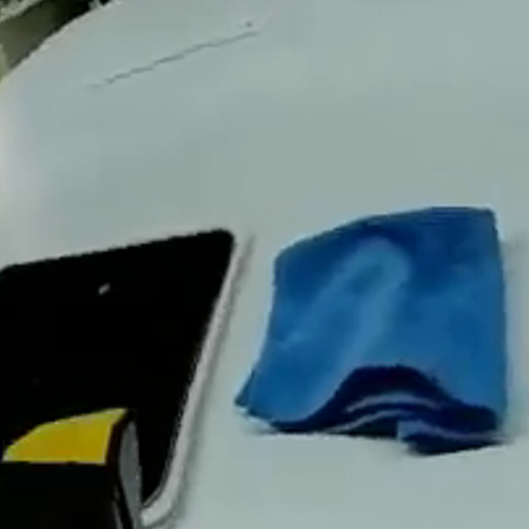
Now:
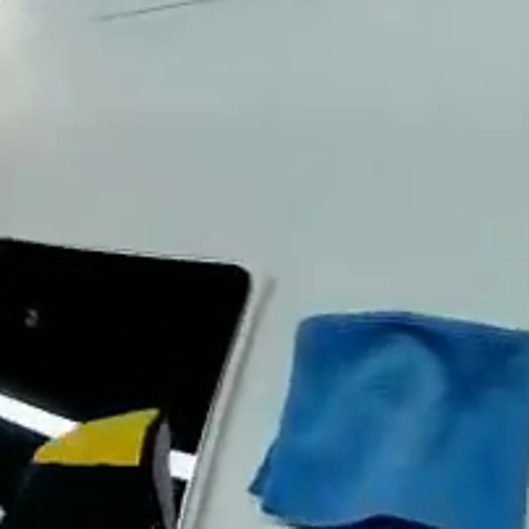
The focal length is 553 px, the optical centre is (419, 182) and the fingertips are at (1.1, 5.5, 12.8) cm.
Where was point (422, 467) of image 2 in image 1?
[398, 332]
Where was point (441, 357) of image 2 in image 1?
[406, 247]
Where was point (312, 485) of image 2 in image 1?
[295, 385]
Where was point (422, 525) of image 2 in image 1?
[401, 370]
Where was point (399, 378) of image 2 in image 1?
[369, 273]
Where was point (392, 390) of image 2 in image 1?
[364, 284]
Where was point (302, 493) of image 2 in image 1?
[285, 393]
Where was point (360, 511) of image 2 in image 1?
[340, 382]
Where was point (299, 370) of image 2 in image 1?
[279, 294]
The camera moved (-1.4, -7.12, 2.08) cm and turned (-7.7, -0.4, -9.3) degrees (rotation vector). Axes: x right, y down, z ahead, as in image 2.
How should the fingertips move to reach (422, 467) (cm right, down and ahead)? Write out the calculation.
Same point in image 1: (398, 332)
Lens distortion: too large to triangulate
Estimated depth ≈ 16.8 cm
Right of the camera ≈ 0.1 cm
Down from the camera ≈ 9.6 cm
From the fingertips = (right, down, depth) - fingertips = (0.1, 9.6, 16.8) - (1.1, 5.5, 12.8) = (-1.0, 4.1, 4.0) cm
Is that point where the fingertips would close? no
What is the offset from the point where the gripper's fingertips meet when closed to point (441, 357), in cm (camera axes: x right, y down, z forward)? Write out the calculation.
Same point in image 1: (406, 247)
Lens distortion: small
With the camera's turn undone = (406, 247) rotated by (7.7, 0.4, 9.3) degrees = (406, 170)
Shift in y = 170 - 357 = -187 px
Pixels from centre = 170 - 182 = -12 px
Depth = (focal length × move down - pixels from centre × move ahead) / shift = (553 × (-7.12) - (-12) × 2.08) / (-187) = (-3937.36 - (-24.96)) / (-187) = -3912.4 / (-187) = 20.9 cm
Right of the camera ≈ 0.9 cm
Down from the camera ≈ 6.9 cm
From the fingertips = (right, down, depth) - fingertips = (0.9, 6.9, 20.9) - (1.1, 5.5, 12.8) = (-0.2, 1.4, 8.1) cm
Is that point where the fingertips would close? no
